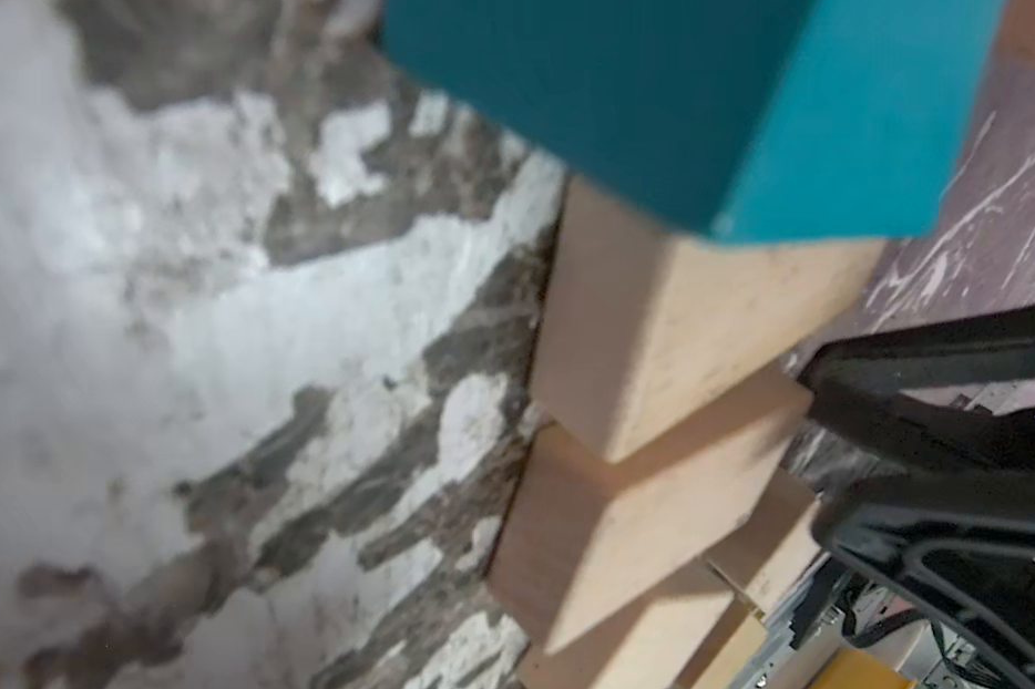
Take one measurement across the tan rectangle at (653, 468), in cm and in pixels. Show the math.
Actual size ≈ 6.0 cm
Opposite edges: (489, 583), (786, 377)
Size in the image = √((786 − 489)² + (583 − 377)²) = 361 px
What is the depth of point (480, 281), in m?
0.076
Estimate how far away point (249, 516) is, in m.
0.072
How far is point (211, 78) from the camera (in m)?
0.047
